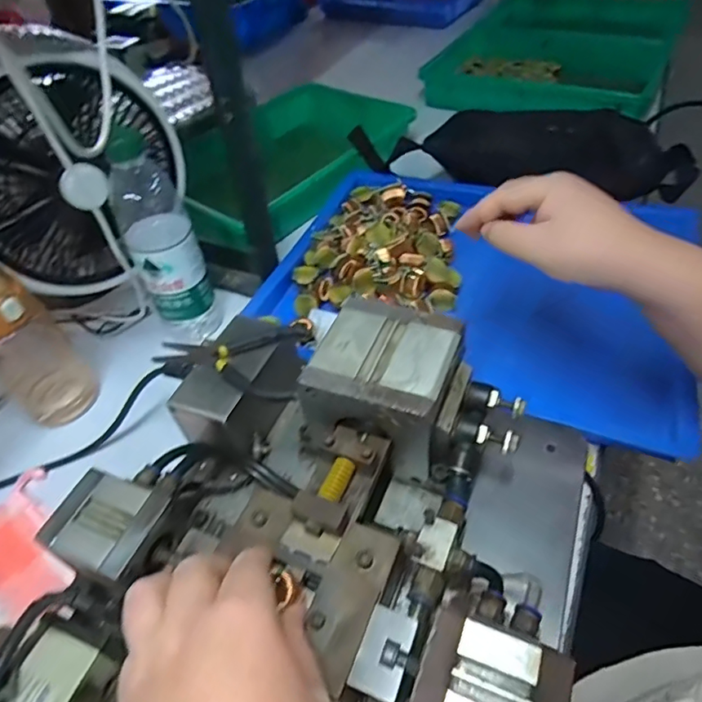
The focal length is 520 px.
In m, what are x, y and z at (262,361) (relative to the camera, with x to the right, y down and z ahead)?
(-0.069, 0.008, 0.409)

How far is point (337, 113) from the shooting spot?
85.6 cm

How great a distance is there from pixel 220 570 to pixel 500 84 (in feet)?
2.729

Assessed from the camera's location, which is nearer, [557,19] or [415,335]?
[415,335]

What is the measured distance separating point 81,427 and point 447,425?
14.71 inches

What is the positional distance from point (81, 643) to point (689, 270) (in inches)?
17.28

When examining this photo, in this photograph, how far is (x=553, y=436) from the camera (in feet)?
1.353

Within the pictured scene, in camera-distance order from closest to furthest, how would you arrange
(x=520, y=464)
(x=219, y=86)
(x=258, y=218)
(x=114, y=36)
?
(x=520, y=464) < (x=219, y=86) < (x=258, y=218) < (x=114, y=36)

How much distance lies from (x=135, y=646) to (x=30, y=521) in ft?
0.947

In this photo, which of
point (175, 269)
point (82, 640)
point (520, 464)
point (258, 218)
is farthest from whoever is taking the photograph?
point (258, 218)

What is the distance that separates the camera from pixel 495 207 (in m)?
0.394

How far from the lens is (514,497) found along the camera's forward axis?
0.378 m

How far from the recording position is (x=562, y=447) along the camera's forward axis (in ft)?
1.338

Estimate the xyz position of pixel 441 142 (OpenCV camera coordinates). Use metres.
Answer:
(0.113, -0.262, 0.660)

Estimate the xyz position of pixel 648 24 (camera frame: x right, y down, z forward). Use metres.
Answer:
(0.591, -0.648, 1.043)

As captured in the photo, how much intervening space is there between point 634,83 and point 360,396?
106.8 cm

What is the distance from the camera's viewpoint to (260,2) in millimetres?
1235

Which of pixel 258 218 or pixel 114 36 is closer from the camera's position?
pixel 258 218

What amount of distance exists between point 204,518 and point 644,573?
422mm

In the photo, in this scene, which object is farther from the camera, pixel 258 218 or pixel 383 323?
pixel 258 218

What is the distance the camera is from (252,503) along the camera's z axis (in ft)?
1.102

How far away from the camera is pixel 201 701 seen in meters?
0.183

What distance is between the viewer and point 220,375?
40.2 centimetres
